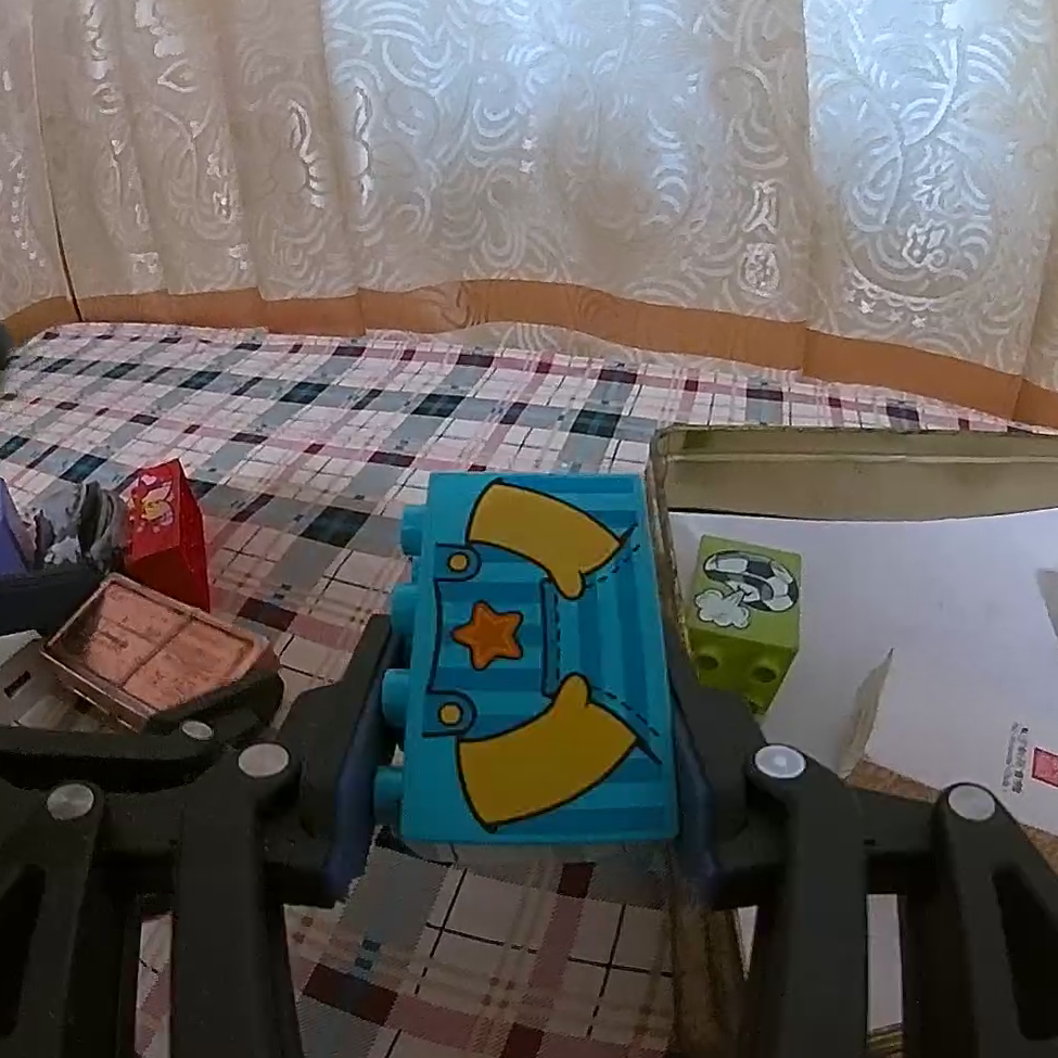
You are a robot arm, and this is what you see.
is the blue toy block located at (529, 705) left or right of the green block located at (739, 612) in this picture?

Left

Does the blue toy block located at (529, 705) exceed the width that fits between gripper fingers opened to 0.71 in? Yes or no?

Yes

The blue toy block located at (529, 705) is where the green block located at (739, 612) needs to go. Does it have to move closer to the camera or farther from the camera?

Closer

